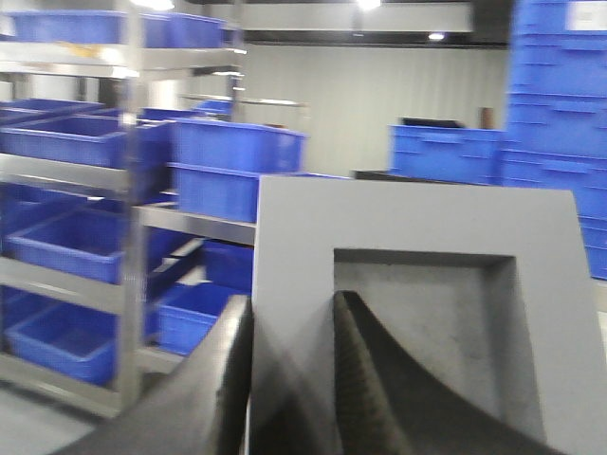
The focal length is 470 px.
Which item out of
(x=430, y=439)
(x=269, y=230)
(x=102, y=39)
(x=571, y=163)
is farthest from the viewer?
(x=102, y=39)

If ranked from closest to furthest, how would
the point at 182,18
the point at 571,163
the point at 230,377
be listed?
the point at 230,377
the point at 571,163
the point at 182,18

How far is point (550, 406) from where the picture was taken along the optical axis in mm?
120

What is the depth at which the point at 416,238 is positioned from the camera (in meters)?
0.131

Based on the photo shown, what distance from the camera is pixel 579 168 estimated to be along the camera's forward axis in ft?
4.077

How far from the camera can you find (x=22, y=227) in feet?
6.325

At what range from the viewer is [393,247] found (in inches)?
5.08

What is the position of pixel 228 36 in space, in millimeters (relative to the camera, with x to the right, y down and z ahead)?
(-273, -740, 2045)

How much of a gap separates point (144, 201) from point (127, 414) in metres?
1.626

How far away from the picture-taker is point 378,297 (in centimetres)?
13.5

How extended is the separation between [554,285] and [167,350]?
1635 millimetres

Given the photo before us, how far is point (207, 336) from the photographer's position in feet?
0.314

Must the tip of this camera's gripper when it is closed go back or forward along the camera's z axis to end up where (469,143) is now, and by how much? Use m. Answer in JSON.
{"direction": "forward", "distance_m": 1.250}

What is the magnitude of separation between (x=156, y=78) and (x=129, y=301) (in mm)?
750

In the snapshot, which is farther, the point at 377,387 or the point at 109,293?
the point at 109,293

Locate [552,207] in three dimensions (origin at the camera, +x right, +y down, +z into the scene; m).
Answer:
(0.075, 0.000, 0.136)

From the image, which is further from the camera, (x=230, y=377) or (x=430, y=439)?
(x=230, y=377)

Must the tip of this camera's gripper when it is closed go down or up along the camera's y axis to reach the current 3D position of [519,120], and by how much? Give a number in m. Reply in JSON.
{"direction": "up", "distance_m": 0.266}

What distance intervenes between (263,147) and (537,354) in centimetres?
146.5

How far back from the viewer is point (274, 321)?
123mm

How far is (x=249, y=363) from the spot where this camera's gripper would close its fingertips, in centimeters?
1.5

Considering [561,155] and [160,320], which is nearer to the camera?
[561,155]

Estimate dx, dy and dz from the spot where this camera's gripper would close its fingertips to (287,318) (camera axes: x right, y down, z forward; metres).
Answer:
(-0.001, -0.001, 0.002)

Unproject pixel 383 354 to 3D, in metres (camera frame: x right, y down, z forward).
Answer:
(0.017, 0.028, 0.088)

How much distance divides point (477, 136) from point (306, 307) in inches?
52.70

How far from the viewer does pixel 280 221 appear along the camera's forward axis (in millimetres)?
128

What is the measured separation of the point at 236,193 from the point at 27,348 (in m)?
1.055
